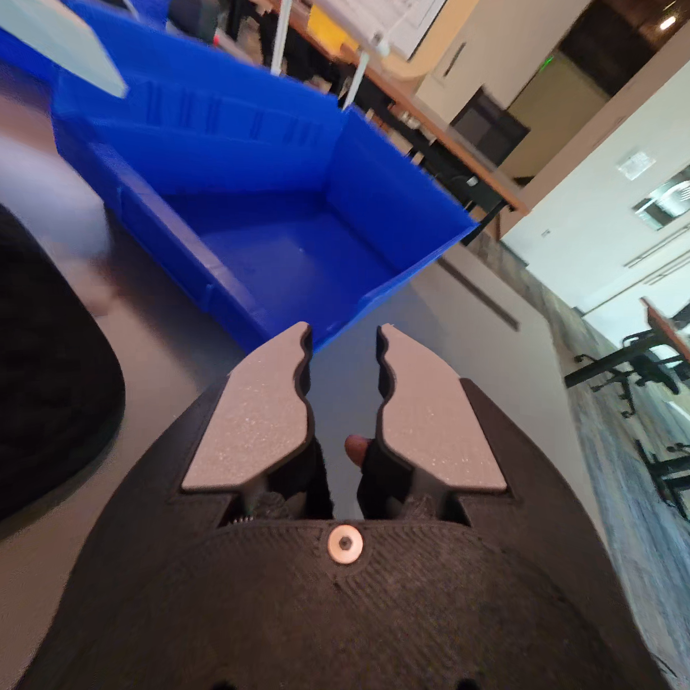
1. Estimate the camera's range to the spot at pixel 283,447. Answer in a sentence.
The range from the camera to the spot at pixel 283,447 is 0.071 m.
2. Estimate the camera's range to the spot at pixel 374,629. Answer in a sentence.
The range from the camera to the spot at pixel 374,629 is 0.041 m.
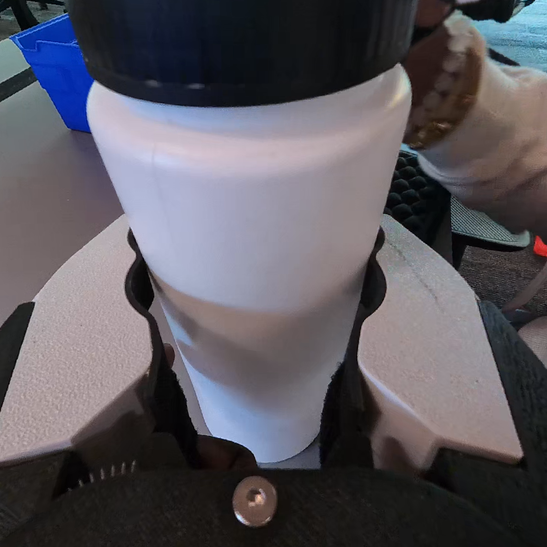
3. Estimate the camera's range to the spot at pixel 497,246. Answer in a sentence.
The range from the camera to the spot at pixel 497,246 is 0.403 m.
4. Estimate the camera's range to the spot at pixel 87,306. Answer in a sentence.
The range from the camera to the spot at pixel 87,306 is 0.085 m.
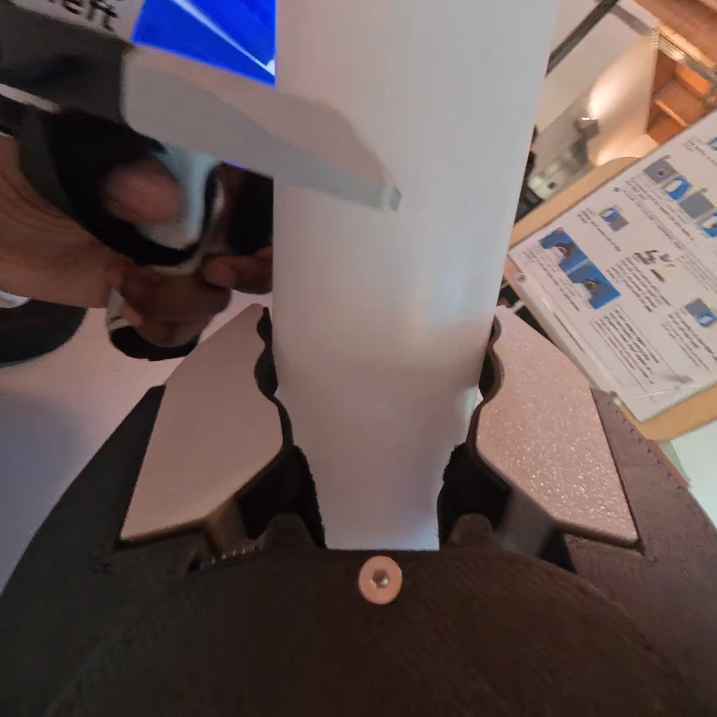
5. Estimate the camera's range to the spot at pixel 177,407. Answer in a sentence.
The range from the camera to the spot at pixel 177,407 is 0.085 m.
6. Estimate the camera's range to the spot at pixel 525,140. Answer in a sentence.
The range from the camera to the spot at pixel 525,140 is 0.081 m.
